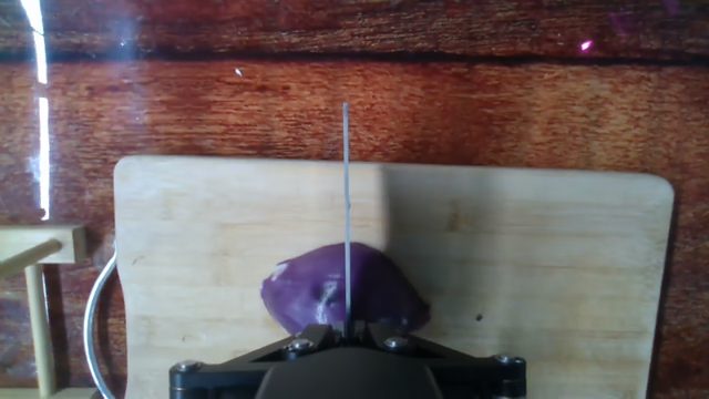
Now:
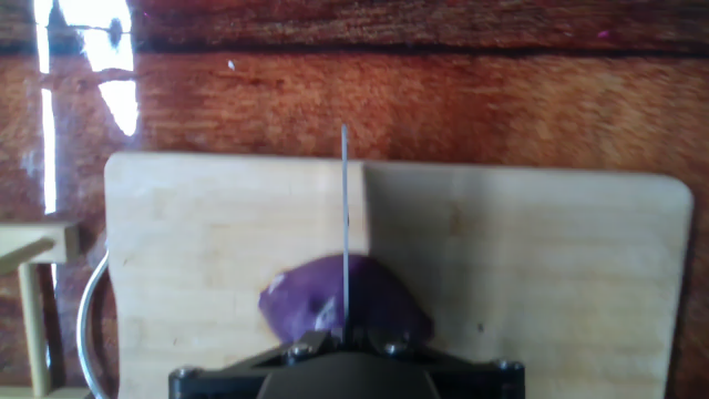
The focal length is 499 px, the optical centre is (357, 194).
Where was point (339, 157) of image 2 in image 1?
[342, 155]
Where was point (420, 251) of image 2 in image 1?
[421, 248]
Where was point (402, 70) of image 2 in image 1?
[404, 77]
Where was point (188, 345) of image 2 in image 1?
[197, 342]
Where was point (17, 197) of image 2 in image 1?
[23, 201]
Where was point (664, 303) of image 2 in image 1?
[648, 294]
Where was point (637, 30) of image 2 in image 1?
[622, 39]
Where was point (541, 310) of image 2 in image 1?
[535, 303]
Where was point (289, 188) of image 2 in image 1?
[296, 190]
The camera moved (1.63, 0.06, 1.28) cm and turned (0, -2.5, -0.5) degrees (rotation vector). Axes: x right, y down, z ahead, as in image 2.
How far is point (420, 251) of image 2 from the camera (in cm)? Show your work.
Same point in image 1: (421, 248)
Lens distortion: small
Without the rotation = (421, 248) rotated by (0, 2.5, 0.5) degrees = (443, 249)
Shift in x = 443 − 420 = 23 px
Pixels from centre = 443 − 357 = 86 px
Depth = (focal length × move right − pixels from centre × move ahead) ÷ shift = (499 × 1.63 − 86 × 1.28) ÷ 23 = (813.37 − 110.08) ÷ 23 = 703.29 ÷ 23 = 30.6 cm
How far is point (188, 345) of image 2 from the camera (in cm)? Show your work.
Same point in image 1: (197, 342)
Lens distortion: small
Without the rotation = (197, 342) rotated by (0, 2.5, 0.5) degrees = (219, 339)
Shift in x = 219 − 188 = 31 px
Pixels from centre = 219 − 357 = -138 px
Depth = (focal length × move right − pixels from centre × move ahead) ÷ shift = (499 × 1.63 − (-138) × 1.28) ÷ 31 = (813.37 − (-176.64)) ÷ 31 = 990.01 ÷ 31 = 31.9 cm
